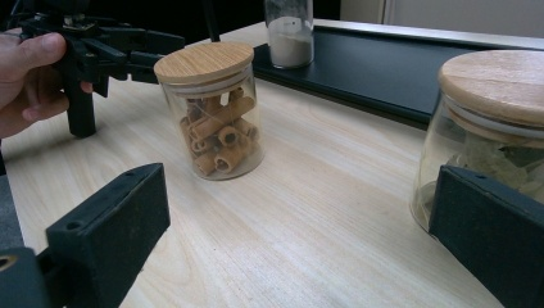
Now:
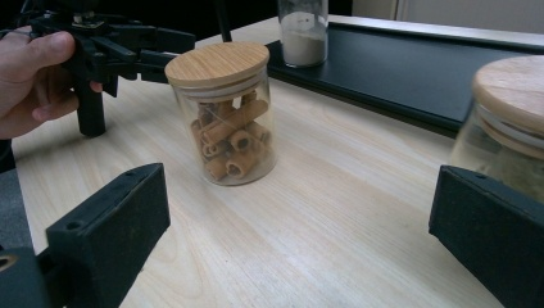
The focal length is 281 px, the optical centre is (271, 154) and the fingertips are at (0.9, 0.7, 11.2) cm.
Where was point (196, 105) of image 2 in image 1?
[185, 102]
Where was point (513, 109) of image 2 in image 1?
[471, 95]
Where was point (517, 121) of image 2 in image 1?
[475, 106]
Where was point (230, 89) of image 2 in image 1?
[216, 85]
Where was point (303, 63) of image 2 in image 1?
[290, 64]
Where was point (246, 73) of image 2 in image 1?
[232, 69]
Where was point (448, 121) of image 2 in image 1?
[426, 116]
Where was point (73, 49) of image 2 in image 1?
[64, 50]
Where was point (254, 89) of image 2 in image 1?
[240, 85]
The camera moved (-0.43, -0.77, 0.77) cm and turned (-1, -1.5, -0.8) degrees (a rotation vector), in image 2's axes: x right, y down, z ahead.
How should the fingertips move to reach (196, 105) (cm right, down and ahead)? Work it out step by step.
Match in image 1: (185, 102)
Lens distortion: small
With the camera's turn undone = (185, 102) rotated by (1, 1.5, 0.8) degrees = (193, 96)
Parallax in y = 96 - 105 = -9 px, too small to triangulate
Depth ≈ 18.0 cm
Right of the camera = (x - centre x) * depth / focal length = (196 - 271) * 18.0 / 281 = -4.8 cm
Down from the camera = (y - centre y) * depth / focal length = (105 - 154) * 18.0 / 281 = -3.1 cm
Offset = (right, down, depth) - fingertips = (-4.8, -3.1, 18.0) - (0.9, 0.7, 11.2) = (-5.7, -3.8, 6.8) cm
Would closing now pinch that exact spot? no
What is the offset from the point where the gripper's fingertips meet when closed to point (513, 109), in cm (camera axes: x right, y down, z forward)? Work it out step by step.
Match in image 1: (471, 95)
Lens distortion: small
With the camera's turn undone = (471, 95) rotated by (1, 1.5, 0.8) degrees = (484, 92)
Parallax in x = 484 - 513 = -29 px
Pixels from centre = 484 - 271 = 213 px
Depth = (focal length * move right - pixels from centre * move ahead) / parallax = (281 * (-0.43) - 213 * 0.77) / (-29) = (-120.83 - 164.01) / (-29) = -284.84 / (-29) = 9.8 cm
Right of the camera = (x - centre x) * depth / focal length = (513 - 271) * 9.8 / 281 = 8.4 cm
Down from the camera = (y - centre y) * depth / focal length = (109 - 154) * 9.8 / 281 = -1.6 cm
Offset = (right, down, depth) - fingertips = (8.4, -1.6, 9.8) - (0.9, 0.7, 11.2) = (7.5, -2.3, -1.4) cm
Would closing now pinch that exact spot? no
